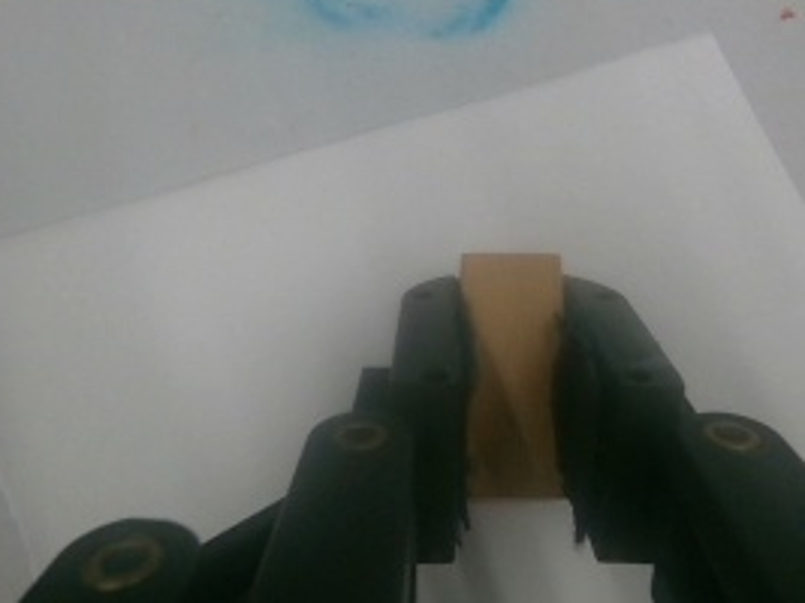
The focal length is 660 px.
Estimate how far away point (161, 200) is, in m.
0.121
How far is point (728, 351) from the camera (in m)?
0.119
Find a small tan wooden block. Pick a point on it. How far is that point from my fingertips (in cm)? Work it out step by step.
Where the fingertips would meet: at (506, 354), depth ≈ 11.2 cm
Small tan wooden block: at (511, 281), depth ≈ 9.6 cm
Ahead = object depth - fingertip depth = 9.6 - 11.2 = -1.6 cm
Right of the fingertips ≈ 0.0 cm
Down from the fingertips ≈ -1.2 cm
Distance = √(ahead² + right² + down²) = √((-1.6)² + 0.0² + (-1.2)²) = 2.0 cm
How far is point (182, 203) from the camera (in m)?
0.121
